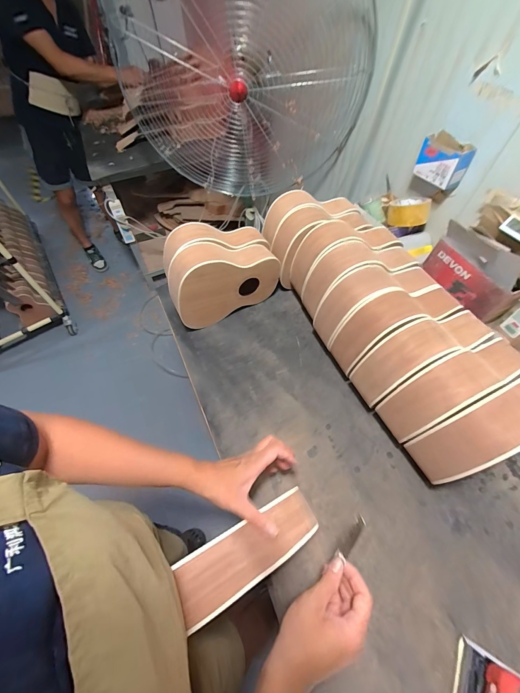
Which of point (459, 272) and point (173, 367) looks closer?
point (459, 272)

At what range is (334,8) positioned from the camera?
0.704 meters

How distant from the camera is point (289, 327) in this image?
75.1 cm

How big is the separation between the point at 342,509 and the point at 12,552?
0.509 m

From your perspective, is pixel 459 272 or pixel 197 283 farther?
pixel 459 272

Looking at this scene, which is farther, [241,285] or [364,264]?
[241,285]

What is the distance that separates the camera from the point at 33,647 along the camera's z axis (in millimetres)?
159

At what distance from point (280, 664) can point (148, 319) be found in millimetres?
1667

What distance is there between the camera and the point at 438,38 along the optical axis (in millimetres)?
634

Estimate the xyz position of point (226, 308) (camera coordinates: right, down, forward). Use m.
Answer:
(-0.090, -0.102, 0.716)

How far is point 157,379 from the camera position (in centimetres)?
156.6

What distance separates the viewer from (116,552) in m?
0.224

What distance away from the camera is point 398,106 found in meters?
0.785

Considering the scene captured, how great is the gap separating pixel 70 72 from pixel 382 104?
123.3cm

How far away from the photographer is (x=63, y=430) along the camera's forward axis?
15.11 inches

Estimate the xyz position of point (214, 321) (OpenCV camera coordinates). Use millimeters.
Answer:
(-123, -68, 725)

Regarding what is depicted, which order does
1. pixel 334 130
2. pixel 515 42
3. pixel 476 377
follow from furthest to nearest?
pixel 334 130, pixel 515 42, pixel 476 377

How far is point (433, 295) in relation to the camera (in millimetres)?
617

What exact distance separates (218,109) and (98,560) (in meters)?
1.149

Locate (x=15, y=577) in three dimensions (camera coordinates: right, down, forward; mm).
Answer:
(-144, 133, 169)

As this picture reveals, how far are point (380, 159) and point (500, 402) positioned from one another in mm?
826

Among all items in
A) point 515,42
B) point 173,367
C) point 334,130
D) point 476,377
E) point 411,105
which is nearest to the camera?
point 476,377

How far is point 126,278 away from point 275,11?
1577 millimetres
